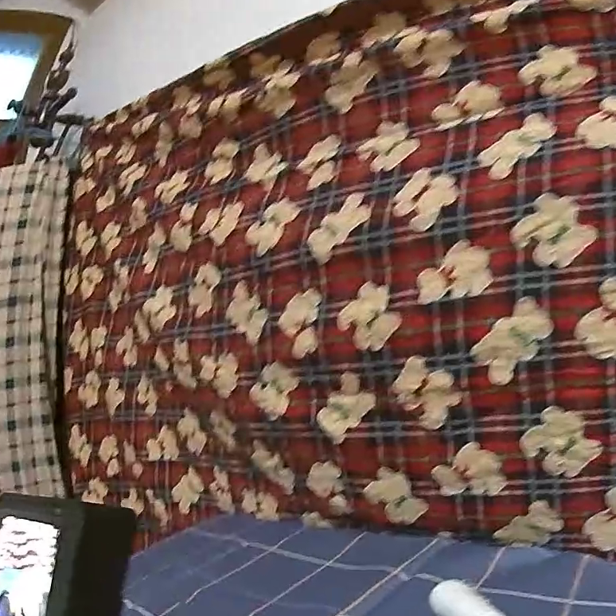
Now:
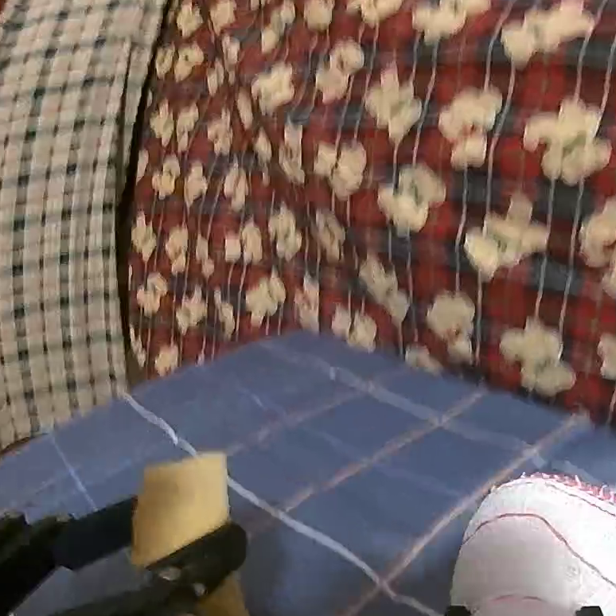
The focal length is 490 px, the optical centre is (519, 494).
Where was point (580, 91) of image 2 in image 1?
[369, 271]
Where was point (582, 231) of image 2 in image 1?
[396, 385]
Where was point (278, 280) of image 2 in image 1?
[195, 473]
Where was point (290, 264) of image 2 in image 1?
[201, 458]
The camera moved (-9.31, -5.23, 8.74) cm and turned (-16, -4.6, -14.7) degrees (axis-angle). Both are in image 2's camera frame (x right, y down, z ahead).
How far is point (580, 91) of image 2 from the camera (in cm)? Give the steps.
Same point in image 1: (369, 271)
Lens distortion: too large to triangulate
Estimated depth ≈ 29.2 cm
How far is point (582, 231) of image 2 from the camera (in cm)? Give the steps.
Same point in image 1: (396, 385)
Lens distortion: too large to triangulate
Estimated depth ≈ 35.7 cm
